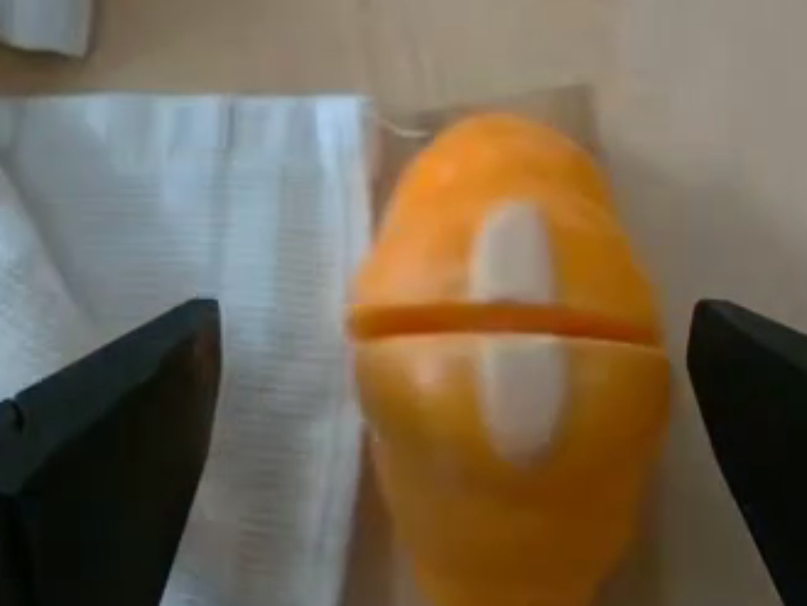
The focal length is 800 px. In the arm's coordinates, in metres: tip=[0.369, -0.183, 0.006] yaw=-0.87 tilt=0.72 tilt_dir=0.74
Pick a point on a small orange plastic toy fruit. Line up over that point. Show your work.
Small orange plastic toy fruit: at (508, 374)
Going straight down, the gripper lands at: (473, 342)
Error right in the picture ≈ 0.003 m
Error up in the picture ≈ -0.006 m
Picture right, in the arm's axes = (cos(yaw), sin(yaw)) = (cos(-0.87), sin(-0.87)) = (0.645, -0.764)
Picture up, in the arm's axes = (-sin(yaw), cos(yaw)) = (0.764, 0.645)
Move = error right × picture right + error up × picture up = 0.003 × (0.645, -0.764) + (-0.006) × (0.764, 0.645) = (-0.003, -0.006) m
Goal = tip + move = (0.369, -0.183) + (-0.003, -0.006) = (0.366, -0.189) m
Distance to move = √((-0.003)² + (-0.006)²) = 0.007 m
Lined up before the move (within 0.02 m)? 0.007 < 0.02, so yes
